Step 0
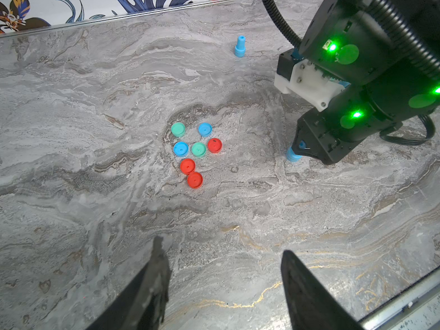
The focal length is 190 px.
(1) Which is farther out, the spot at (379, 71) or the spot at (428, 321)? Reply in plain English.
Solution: The spot at (428, 321), it's more distant.
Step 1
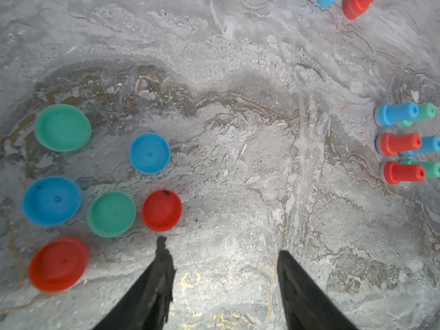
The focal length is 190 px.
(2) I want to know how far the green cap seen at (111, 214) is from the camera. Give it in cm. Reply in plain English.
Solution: I'd say 12.4cm.
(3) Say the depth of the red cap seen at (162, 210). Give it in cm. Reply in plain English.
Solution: Close to 13.5cm.
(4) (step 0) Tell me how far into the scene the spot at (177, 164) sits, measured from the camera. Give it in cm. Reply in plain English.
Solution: The camera is 33.3cm from the spot at (177, 164).
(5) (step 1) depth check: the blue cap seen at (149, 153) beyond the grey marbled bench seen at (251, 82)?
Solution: nope
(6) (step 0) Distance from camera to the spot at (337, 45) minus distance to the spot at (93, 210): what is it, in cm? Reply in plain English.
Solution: Looks like -15.9cm.
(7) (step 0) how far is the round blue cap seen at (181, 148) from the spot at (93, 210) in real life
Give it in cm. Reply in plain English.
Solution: Estimated: 16.1cm.
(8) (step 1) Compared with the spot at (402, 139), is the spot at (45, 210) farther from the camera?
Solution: nope
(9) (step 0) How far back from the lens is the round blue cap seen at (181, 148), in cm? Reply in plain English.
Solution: Estimated at 34.0cm.
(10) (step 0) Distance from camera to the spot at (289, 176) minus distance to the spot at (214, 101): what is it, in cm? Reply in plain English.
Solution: Something like -5.5cm.
